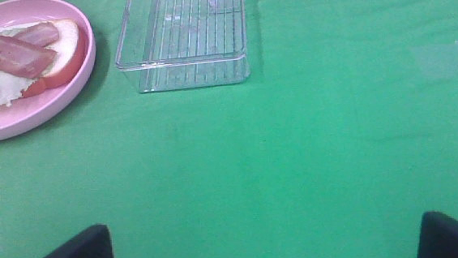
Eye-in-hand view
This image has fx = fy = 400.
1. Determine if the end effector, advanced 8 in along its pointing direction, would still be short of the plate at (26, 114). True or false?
true
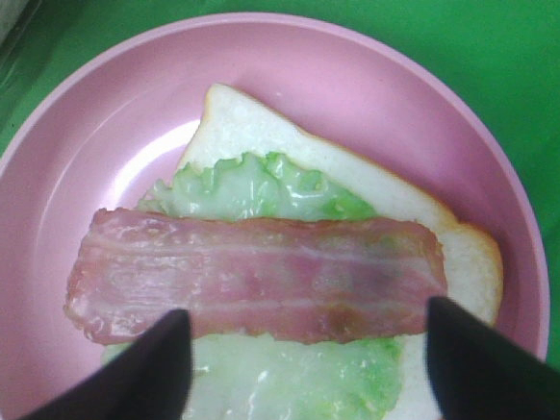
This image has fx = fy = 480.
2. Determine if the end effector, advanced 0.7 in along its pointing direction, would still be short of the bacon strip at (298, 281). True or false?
true
